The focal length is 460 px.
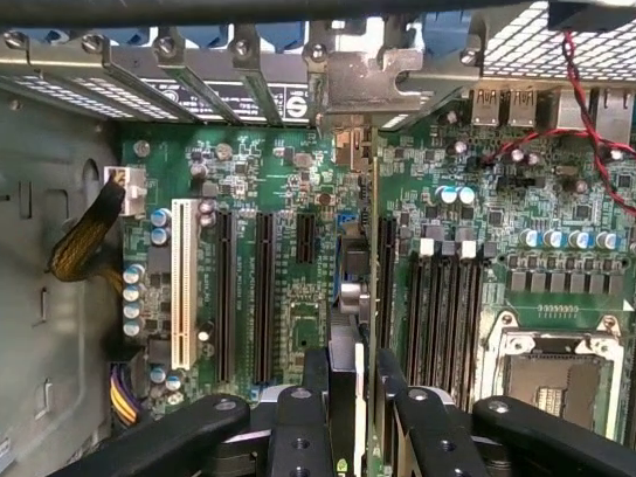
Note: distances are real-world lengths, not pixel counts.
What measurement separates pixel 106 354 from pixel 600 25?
0.801ft

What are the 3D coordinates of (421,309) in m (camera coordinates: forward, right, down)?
(0.240, 0.054, 0.037)

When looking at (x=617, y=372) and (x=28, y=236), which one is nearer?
(x=28, y=236)

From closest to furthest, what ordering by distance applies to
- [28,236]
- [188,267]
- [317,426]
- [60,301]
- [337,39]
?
[317,426] → [337,39] → [28,236] → [60,301] → [188,267]

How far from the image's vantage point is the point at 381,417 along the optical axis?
0.12 m

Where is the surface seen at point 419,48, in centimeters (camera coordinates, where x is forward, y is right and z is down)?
(12.2, 2.7, -5.0)

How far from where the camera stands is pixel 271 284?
0.23 m

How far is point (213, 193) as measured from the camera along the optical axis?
0.23m

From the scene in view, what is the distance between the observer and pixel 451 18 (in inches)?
4.32

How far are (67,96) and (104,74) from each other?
0.133ft

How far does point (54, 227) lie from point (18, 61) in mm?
85

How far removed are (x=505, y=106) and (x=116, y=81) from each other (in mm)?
174

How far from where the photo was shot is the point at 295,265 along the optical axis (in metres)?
0.24

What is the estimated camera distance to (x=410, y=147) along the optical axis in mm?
236

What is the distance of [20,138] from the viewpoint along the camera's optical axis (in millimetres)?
164

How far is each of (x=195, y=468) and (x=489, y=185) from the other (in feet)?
0.65

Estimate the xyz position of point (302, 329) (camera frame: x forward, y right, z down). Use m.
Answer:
(0.243, -0.008, 0.048)

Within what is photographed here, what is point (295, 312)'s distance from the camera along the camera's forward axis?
242 millimetres

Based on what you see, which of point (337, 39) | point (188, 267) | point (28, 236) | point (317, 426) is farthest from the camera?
point (188, 267)

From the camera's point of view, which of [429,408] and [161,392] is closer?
[429,408]

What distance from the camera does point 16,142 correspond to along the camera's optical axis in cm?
16.2

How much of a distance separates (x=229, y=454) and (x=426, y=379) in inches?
6.59

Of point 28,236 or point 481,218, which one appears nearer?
point 28,236
